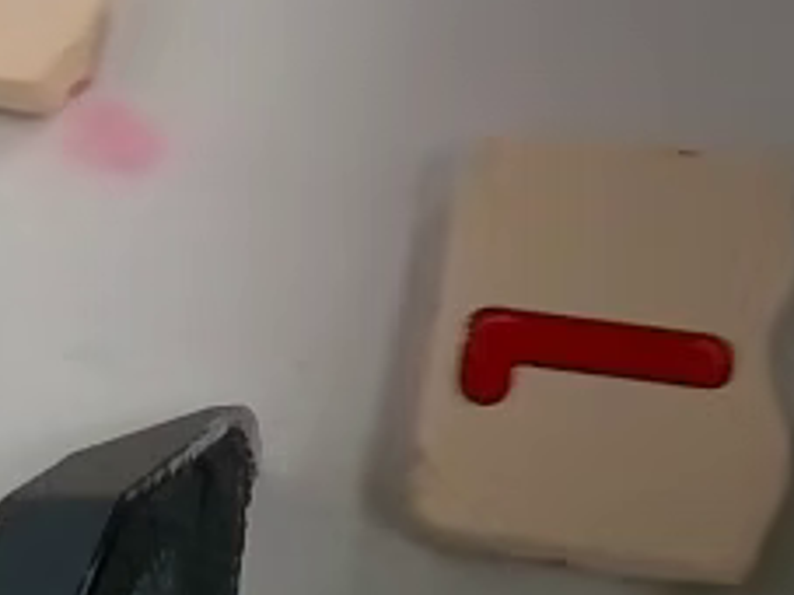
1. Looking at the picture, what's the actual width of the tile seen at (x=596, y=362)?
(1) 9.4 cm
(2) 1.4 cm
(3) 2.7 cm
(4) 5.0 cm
3
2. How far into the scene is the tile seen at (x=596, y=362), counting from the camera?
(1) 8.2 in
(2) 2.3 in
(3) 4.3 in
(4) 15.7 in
3
